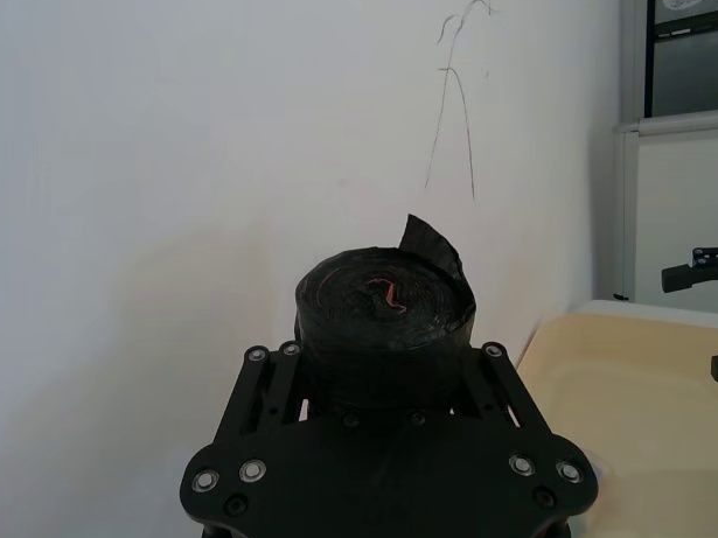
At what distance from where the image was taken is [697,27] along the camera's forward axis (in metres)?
0.915

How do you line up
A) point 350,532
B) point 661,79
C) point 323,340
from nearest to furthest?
1. point 350,532
2. point 323,340
3. point 661,79

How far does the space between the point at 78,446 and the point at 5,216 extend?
0.277 ft

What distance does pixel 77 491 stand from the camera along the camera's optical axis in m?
0.165

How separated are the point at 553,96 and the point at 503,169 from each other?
0.604 ft

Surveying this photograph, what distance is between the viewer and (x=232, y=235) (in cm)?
21.1

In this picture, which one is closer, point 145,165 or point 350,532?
point 350,532

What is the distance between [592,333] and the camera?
0.565 m

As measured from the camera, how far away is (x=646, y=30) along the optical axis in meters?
0.882

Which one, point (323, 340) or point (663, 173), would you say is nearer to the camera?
point (323, 340)

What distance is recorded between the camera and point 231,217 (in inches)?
8.24

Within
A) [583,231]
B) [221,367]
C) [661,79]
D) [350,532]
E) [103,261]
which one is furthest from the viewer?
[661,79]

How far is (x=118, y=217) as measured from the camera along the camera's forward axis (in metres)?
0.170

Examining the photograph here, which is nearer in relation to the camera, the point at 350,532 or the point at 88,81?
the point at 350,532

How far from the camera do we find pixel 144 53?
6.74 inches

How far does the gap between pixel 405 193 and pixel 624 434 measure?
15.33 inches

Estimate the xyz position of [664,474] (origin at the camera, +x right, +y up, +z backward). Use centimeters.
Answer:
(30.5, -20.5, -45.2)

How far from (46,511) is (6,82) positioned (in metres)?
0.143

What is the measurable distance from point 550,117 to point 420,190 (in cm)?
32.1

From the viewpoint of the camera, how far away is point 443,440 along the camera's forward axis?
0.110 m

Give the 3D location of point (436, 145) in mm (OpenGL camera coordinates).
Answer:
(59, 94, -351)

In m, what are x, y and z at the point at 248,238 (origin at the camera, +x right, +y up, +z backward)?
(-0.052, 0.014, -0.217)

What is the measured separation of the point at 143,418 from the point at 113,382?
0.068ft
